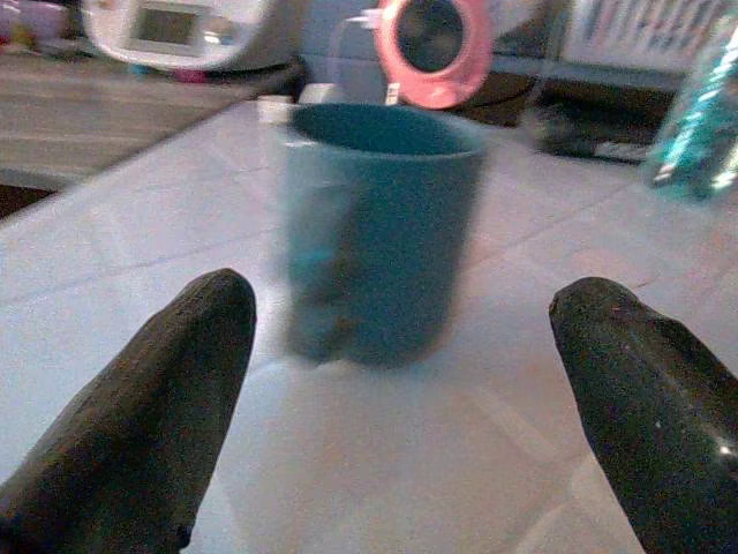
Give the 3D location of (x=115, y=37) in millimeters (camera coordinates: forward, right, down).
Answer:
(666, -363, -334)

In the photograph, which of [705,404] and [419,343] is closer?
[705,404]

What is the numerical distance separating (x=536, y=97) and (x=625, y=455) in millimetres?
565

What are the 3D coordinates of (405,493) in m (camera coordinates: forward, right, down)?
(0.136, 0.010, 0.065)

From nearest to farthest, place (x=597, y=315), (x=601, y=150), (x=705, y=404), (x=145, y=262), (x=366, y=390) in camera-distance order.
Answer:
(x=705, y=404) → (x=597, y=315) → (x=366, y=390) → (x=145, y=262) → (x=601, y=150)

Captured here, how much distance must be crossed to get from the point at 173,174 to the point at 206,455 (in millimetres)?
336

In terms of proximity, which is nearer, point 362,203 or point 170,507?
point 170,507

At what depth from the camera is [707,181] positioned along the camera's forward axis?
0.372 metres

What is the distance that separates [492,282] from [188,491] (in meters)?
0.207

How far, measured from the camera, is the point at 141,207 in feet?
1.032

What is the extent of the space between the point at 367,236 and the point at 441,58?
450mm

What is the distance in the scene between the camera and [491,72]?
21.44 inches

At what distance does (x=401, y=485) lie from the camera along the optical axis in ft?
0.455

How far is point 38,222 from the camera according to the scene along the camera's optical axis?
0.950 ft

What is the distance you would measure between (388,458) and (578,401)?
7.4 centimetres

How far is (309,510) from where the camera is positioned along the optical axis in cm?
12.9

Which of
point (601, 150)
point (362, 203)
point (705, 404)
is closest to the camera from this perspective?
point (705, 404)

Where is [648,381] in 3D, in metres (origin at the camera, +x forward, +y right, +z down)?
(0.068, 0.041, 0.016)

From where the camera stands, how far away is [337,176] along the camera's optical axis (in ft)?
0.460

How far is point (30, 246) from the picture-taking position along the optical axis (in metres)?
0.260

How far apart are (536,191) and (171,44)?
566mm

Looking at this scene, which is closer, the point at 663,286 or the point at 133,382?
the point at 133,382

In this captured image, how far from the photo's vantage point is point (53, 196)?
34.1cm
